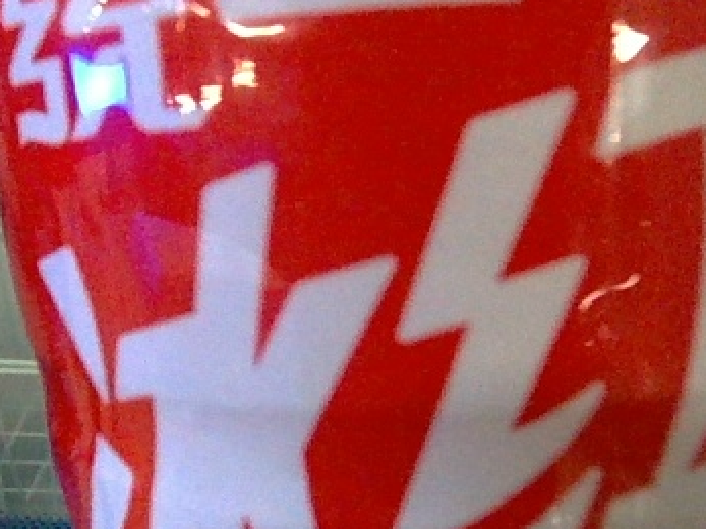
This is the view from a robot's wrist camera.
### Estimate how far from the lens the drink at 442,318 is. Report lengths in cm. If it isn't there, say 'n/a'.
6.3

